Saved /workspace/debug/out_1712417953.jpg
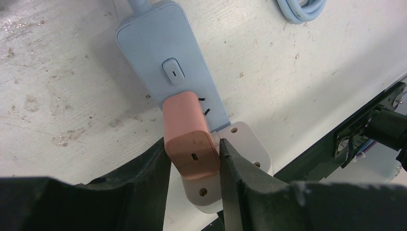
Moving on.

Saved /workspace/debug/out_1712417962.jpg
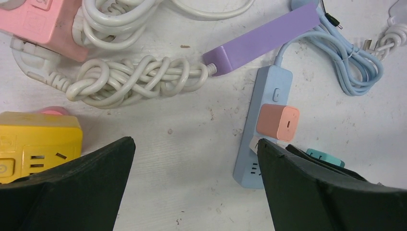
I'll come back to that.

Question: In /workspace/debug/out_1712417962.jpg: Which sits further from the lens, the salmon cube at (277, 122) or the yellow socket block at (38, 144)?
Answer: the salmon cube

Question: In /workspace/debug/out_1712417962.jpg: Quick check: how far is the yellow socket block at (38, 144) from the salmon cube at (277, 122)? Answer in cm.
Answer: They're about 22.9 cm apart.

